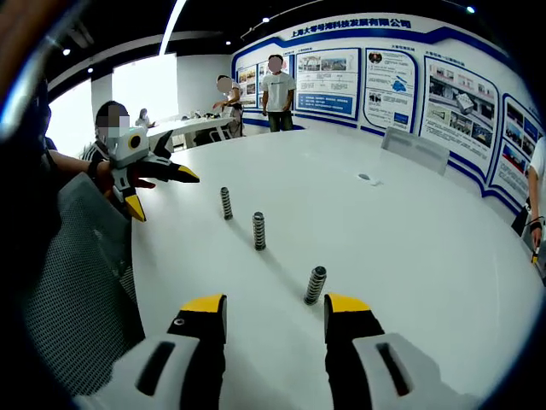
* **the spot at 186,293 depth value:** 7 inches
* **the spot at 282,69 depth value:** 96 inches
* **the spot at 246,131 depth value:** 160 inches
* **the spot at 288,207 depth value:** 14 inches
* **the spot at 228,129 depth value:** 90 inches
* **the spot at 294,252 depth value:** 10 inches
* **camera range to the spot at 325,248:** 10 inches
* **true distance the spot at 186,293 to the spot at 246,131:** 174 inches
